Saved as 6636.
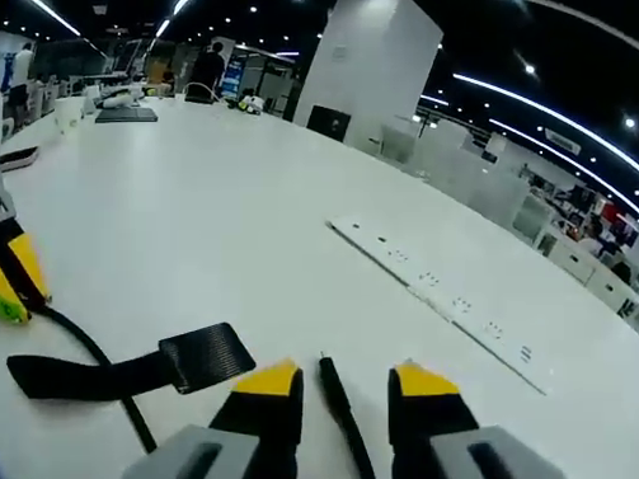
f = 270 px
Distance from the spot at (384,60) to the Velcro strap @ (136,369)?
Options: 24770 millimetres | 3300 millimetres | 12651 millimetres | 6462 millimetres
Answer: 3300 millimetres
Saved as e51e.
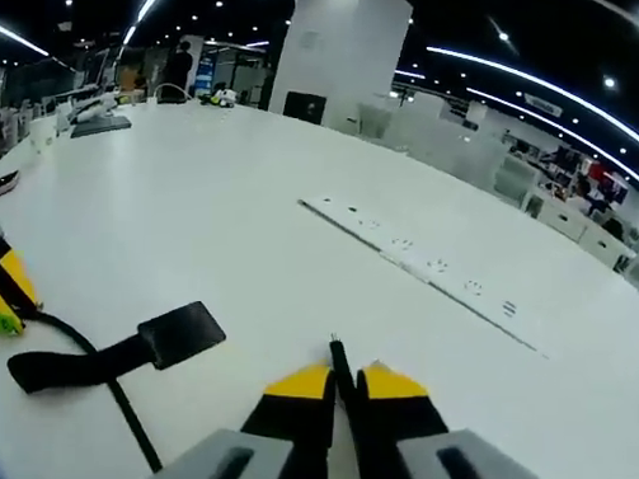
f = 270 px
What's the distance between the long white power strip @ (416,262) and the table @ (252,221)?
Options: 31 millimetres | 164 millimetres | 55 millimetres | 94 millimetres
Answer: 164 millimetres
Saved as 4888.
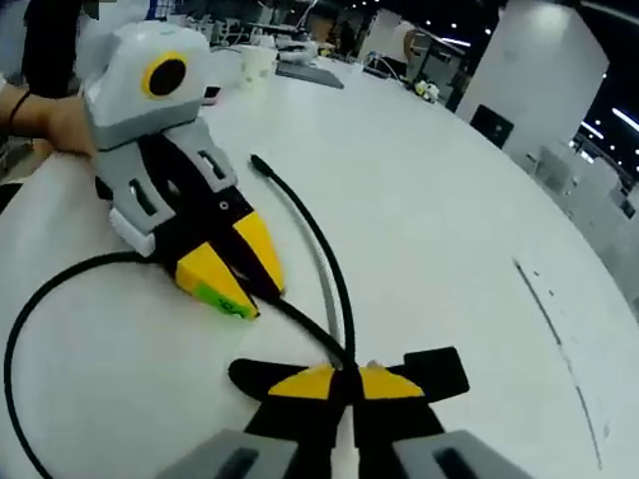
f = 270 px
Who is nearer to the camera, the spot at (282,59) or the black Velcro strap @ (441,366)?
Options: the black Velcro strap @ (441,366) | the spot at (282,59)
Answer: the black Velcro strap @ (441,366)
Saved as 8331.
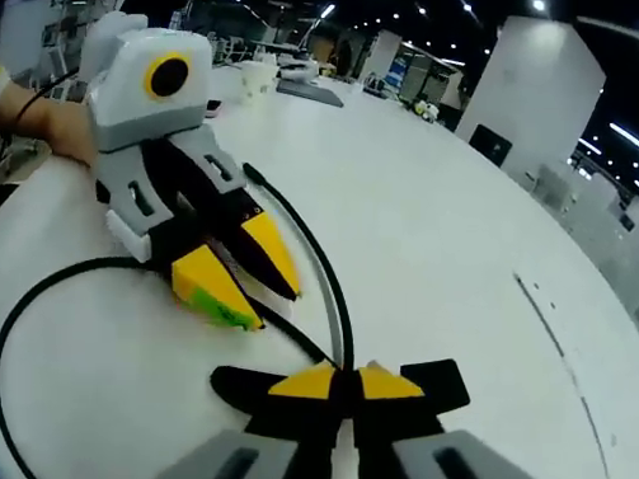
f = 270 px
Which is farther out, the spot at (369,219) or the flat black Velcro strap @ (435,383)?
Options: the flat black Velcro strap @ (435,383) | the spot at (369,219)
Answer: the spot at (369,219)
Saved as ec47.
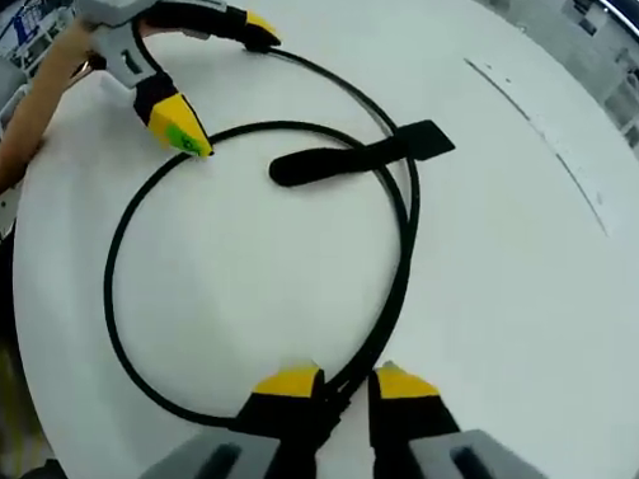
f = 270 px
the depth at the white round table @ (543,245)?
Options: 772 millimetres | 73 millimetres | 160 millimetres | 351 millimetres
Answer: 160 millimetres
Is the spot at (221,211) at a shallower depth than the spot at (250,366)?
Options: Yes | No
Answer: No
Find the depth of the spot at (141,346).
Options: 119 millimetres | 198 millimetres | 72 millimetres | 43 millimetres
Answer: 119 millimetres
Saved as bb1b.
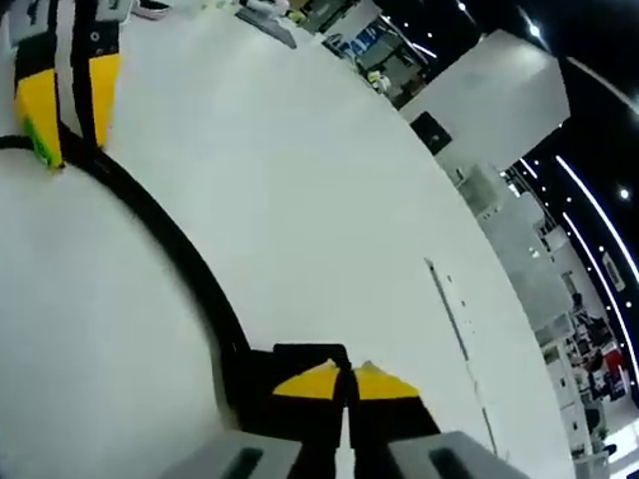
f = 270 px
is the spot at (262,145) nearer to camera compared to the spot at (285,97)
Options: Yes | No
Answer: Yes
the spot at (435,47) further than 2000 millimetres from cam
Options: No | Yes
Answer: Yes
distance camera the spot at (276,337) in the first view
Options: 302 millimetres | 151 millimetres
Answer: 151 millimetres
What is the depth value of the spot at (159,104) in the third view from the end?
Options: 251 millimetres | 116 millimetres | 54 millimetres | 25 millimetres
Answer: 116 millimetres
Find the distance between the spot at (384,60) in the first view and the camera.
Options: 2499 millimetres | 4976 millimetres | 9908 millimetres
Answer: 2499 millimetres
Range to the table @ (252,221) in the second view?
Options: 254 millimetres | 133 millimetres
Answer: 254 millimetres
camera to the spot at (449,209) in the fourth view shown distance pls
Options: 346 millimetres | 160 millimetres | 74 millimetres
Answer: 346 millimetres
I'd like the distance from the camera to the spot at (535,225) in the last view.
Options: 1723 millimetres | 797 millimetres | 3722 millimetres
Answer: 1723 millimetres
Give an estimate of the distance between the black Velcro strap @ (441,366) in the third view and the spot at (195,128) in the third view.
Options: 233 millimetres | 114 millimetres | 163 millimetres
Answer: 233 millimetres
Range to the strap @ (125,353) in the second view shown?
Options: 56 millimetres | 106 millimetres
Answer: 106 millimetres
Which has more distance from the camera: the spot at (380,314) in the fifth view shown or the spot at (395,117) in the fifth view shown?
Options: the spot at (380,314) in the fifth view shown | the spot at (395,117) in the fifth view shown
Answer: the spot at (395,117) in the fifth view shown
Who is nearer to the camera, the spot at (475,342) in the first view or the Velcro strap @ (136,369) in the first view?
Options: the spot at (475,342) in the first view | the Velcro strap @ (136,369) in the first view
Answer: the Velcro strap @ (136,369) in the first view
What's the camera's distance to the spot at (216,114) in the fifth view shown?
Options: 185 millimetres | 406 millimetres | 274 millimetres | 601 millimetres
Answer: 185 millimetres
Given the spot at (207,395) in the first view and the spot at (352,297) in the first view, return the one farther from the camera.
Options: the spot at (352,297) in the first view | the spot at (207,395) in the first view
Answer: the spot at (352,297) in the first view
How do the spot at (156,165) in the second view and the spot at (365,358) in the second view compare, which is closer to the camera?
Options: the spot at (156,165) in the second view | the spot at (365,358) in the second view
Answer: the spot at (365,358) in the second view
